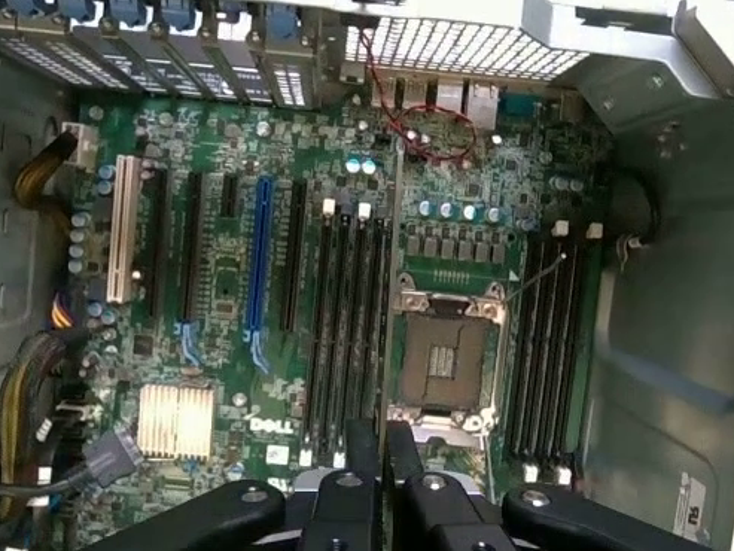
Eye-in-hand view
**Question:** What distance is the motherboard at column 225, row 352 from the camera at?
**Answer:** About 35.3 cm from the camera.

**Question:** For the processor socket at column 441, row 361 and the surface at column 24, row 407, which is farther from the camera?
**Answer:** The more distant is the processor socket at column 441, row 361.

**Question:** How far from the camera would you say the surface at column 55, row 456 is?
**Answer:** About 33.8 cm from the camera.

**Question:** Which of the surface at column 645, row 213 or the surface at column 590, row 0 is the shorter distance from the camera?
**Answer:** That's the surface at column 590, row 0.

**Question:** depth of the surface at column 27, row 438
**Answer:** 27.9 cm.

